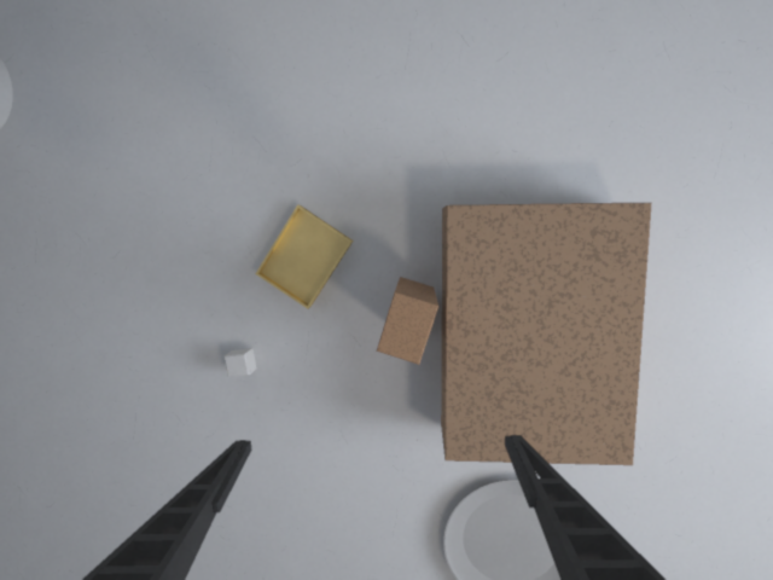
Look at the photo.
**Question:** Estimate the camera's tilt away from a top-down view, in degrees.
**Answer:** 9°.

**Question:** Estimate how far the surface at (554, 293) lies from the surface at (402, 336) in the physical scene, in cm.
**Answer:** 12.0 cm.

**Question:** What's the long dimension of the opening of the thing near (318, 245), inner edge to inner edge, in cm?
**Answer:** 7.0 cm.

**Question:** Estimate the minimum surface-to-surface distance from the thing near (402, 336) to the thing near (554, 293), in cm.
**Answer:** 0.7 cm.

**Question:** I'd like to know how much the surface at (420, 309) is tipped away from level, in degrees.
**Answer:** 0°.

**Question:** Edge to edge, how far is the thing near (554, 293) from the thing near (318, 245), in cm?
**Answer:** 7.9 cm.

